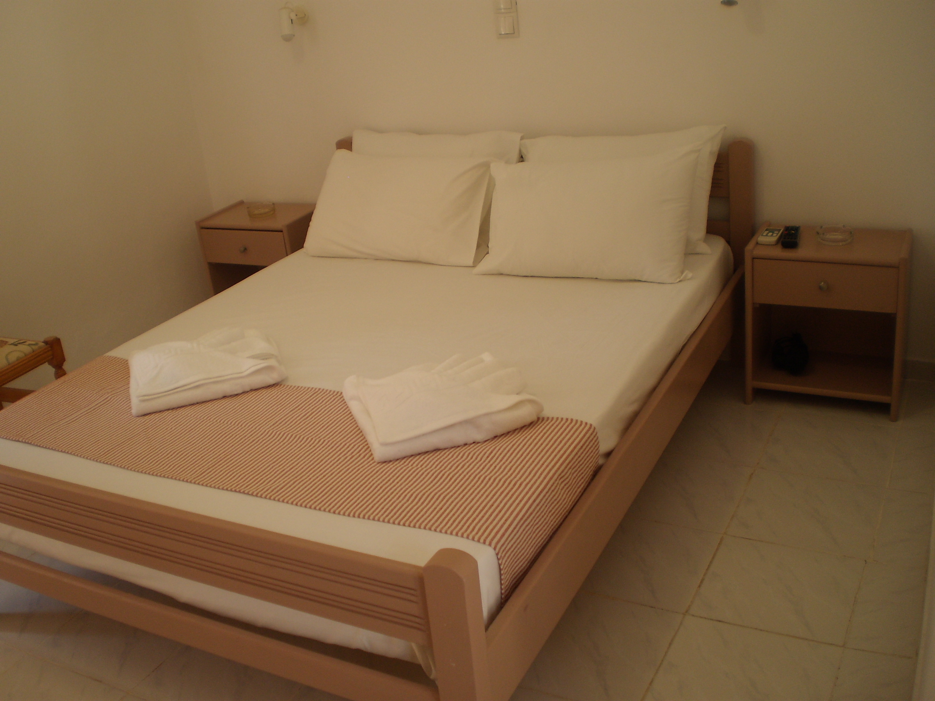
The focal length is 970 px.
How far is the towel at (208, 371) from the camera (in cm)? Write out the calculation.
Opposite edges: (130, 385), (277, 349)
Actual span ≈ 40.4 cm
Span in pixels = √((277 − 130)² + (385 − 349)²) = 151 px
Depth = focal length × actual span / span in pixels = 970 × 40.4 / 151 = 259.5 cm
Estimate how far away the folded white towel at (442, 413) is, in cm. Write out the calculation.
Opposite edges: (355, 419), (524, 384)
Actual span ≈ 40.0 cm
Span in pixels = √((524 − 355)² + (419 − 384)²) = 173 px
Depth = focal length × actual span / span in pixels = 970 × 40.0 / 173 = 224.3 cm
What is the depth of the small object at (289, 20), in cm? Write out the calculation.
Opposite edges: (290, 3), (290, 41)
Actual span ≈ 13.7 cm
Span in pixels = 41 − 3 = 38 px
Depth = focal length × actual span / span in pixels = 970 × 13.7 / 38 = 349.7 cm
